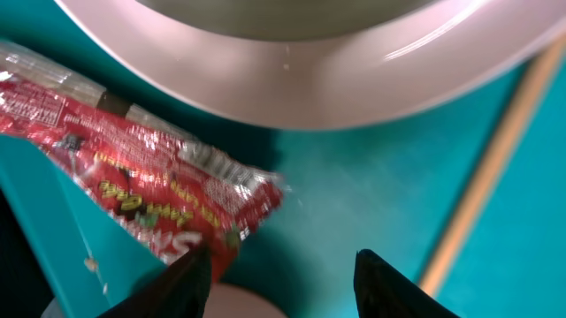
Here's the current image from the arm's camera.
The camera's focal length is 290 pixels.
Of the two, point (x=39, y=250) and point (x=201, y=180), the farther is point (x=39, y=250).
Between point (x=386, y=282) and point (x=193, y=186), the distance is 0.078 m.
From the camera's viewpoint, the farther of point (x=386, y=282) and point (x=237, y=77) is point (x=237, y=77).
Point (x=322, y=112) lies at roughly 0.101 m from the camera.
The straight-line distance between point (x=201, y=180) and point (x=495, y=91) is 0.116 m.
